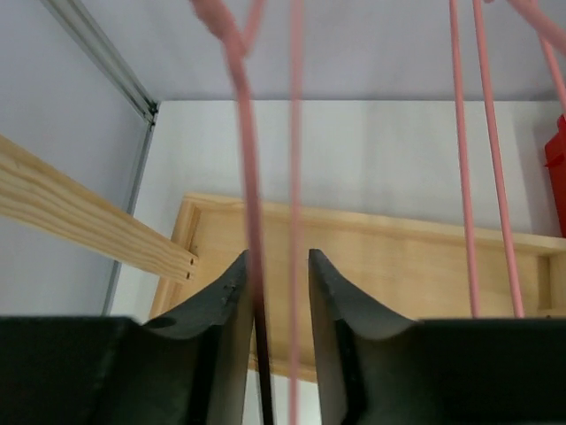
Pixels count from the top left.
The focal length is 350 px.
Query: Check whether the distance from the camera to point 203,178 exceeds 34 cm.
(A) No
(B) Yes
Result: (B) Yes
Query: Of the two, point 270,96 and point 542,179, which is closest to the camera?
(A) point 542,179
(B) point 270,96
Result: (A) point 542,179
Query: Tell me how far into the scene point 294,327 sits, measured from the camera.
(A) 23.9 cm
(B) 11.1 cm
(C) 51.3 cm
(D) 110.1 cm
Result: (C) 51.3 cm
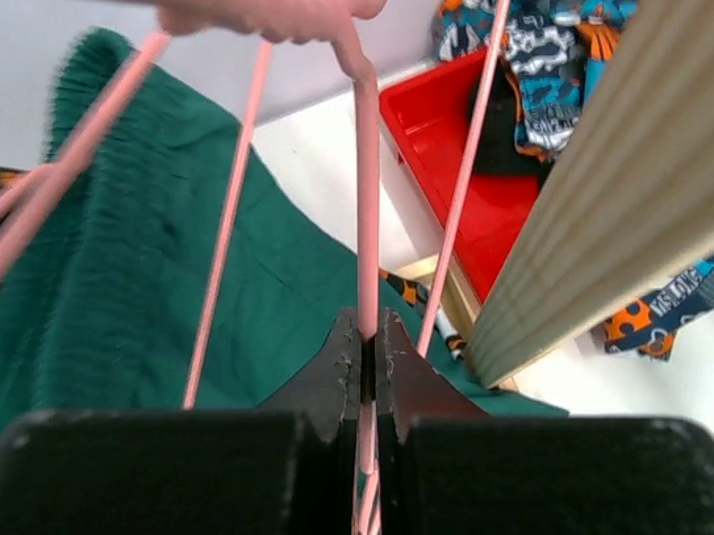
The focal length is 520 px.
Query: Check whether the distance from the camera to point 510,49 exceeds 90 cm.
(A) No
(B) Yes
Result: (A) No
Query: Of the two, point 53,517 and point 32,36, which is closest to the camera?
(A) point 53,517
(B) point 32,36
Result: (A) point 53,517
Query: Tell me how far into the scene point 425,117 sits, measured from the camera.
(A) 22.8 cm
(B) 62.0 cm
(C) 37.6 cm
Result: (B) 62.0 cm
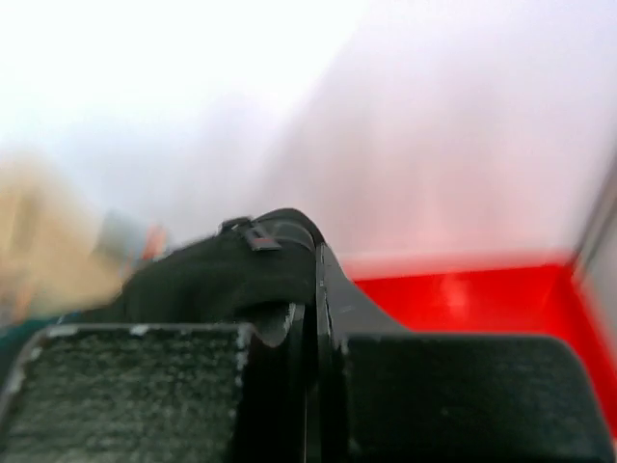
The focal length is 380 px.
Query: Check whether the distance from the camera to point 248,85 exceeds 95 cm.
(A) Yes
(B) No
Result: (B) No
Query: Of the two, point 357,239 and point 361,32, which is closest to the camera?
(A) point 361,32
(B) point 357,239
Result: (A) point 361,32
Query: Tell me how far into the scene point 500,232 sits, measured from the camera.
(A) 144.4 cm
(B) 66.4 cm
(C) 30.5 cm
(D) 314.0 cm
Result: (B) 66.4 cm
